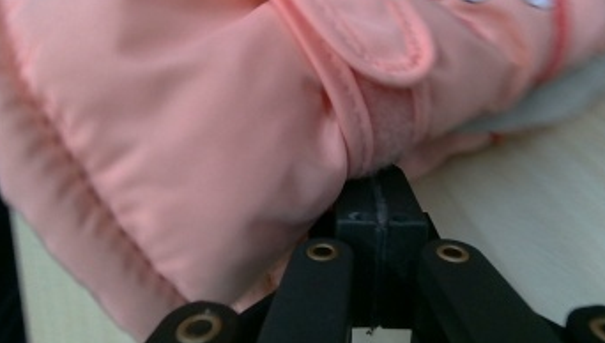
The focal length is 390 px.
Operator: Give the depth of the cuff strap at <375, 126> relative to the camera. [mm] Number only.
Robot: 85
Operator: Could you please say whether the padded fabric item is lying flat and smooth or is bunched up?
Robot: The padded fabric item looks bunched up, with puffy folds and creases.
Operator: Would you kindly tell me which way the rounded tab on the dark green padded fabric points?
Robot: The padded fabric is actually pink rather than dark green, and its rounded tab points towards the lower right.
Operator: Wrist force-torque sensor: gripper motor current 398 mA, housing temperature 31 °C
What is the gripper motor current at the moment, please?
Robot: 398 mA
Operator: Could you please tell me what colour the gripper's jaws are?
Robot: The gripper's jaws are black.
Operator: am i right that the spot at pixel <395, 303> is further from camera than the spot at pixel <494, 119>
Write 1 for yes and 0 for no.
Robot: 0
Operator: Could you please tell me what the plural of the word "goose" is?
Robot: The plural is "geese".
